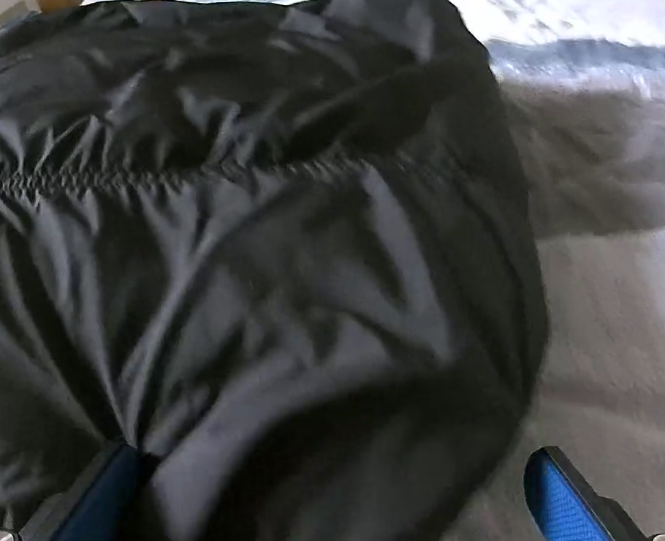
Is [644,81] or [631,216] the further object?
[644,81]

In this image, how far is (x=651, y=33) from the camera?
1.268 feet

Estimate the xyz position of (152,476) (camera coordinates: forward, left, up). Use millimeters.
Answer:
(98, 46, -51)

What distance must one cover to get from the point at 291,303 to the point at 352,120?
7.3 cm

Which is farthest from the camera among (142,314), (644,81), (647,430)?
(644,81)

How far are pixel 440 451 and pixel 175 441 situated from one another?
0.217 feet

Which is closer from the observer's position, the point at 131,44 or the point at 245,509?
the point at 245,509

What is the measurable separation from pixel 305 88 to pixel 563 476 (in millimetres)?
154

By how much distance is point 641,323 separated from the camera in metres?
0.163

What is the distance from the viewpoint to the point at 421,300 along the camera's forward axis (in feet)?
0.367

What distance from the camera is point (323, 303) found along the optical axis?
11.2 cm

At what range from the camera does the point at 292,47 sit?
0.191 meters

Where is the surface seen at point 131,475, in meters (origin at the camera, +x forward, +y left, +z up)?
(0.096, 0.051, -0.051)

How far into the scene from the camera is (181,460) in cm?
9.6

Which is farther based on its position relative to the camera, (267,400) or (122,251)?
(122,251)

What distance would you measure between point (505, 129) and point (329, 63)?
81mm

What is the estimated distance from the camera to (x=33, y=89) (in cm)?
15.7

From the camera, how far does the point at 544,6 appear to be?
0.464 metres

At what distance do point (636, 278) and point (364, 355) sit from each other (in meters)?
0.156

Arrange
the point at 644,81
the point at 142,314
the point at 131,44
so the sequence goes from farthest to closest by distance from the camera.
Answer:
the point at 644,81 → the point at 131,44 → the point at 142,314

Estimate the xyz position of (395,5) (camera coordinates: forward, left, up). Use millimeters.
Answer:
(216, -34, 147)

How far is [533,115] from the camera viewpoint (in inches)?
10.62

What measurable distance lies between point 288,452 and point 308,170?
0.271 ft
